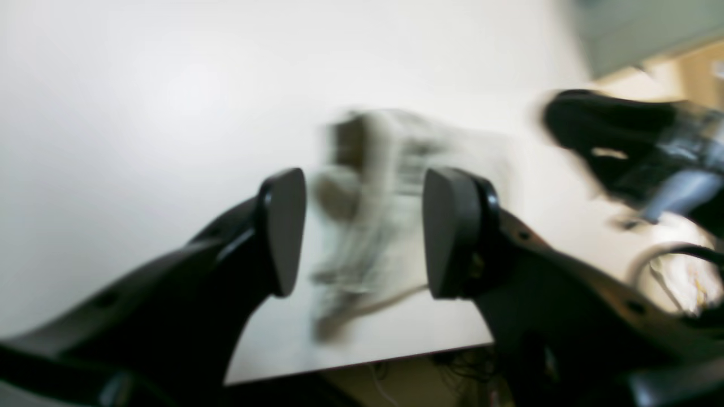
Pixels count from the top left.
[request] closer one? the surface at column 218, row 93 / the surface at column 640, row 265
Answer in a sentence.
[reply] Pretty sure it's the surface at column 218, row 93.
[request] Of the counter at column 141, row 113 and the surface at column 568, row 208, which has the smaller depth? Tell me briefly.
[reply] Going with the counter at column 141, row 113.
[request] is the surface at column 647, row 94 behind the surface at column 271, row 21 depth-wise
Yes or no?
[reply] yes
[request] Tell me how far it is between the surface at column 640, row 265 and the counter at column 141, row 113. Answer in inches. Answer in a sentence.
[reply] It comes to 29.7 inches.
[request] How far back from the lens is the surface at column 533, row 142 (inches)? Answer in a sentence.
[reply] I'd say 18.0 inches.
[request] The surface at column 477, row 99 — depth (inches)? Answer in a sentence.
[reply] I'd say 16.2 inches.
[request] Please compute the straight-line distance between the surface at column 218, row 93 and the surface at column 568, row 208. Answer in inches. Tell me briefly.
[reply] Roughly 19.3 inches in a straight line.
